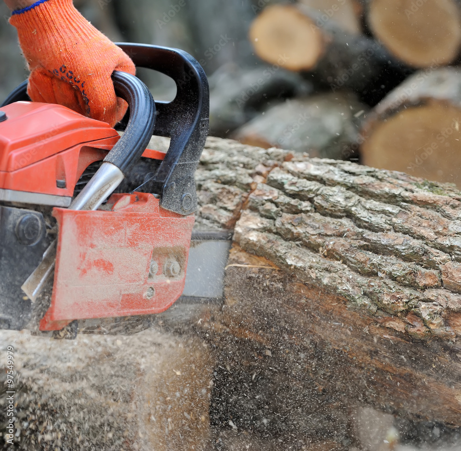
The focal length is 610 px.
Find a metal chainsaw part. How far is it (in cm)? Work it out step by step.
Location: (108, 167)
Edge pixels: (32, 300), (148, 90)
Apparent size = √((148 − 32)² + (300 − 90)²) = 240 px
True size ≈ 22.8 cm
Depth = focal length × true size ÷ apparent size = 610 × 22.8 ÷ 240 = 58.0 cm
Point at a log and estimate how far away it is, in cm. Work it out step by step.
Location: (324, 50)
Edge pixels: (253, 21), (398, 82)
Apparent size = √((398 − 253)² + (82 − 21)²) = 157 px
True size ≈ 30.0 cm
Depth = focal length × true size ÷ apparent size = 610 × 30.0 ÷ 157 = 116.6 cm
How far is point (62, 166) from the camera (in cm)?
56.7
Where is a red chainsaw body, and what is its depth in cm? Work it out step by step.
Location: (117, 260)
Edge pixels: (40, 324), (192, 217)
Apparent size = √((192 − 40)² + (324 − 217)²) = 186 px
True size ≈ 18.3 cm
Depth = focal length × true size ÷ apparent size = 610 × 18.3 ÷ 186 = 60.0 cm
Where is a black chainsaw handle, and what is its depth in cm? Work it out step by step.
Location: (178, 123)
Edge pixels: (171, 49), (185, 213)
Apparent size = √((185 − 171)² + (213 − 49)²) = 165 px
True size ≈ 18.0 cm
Depth = focal length × true size ÷ apparent size = 610 × 18.0 ÷ 165 = 66.5 cm
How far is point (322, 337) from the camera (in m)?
0.73
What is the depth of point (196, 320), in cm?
76.3
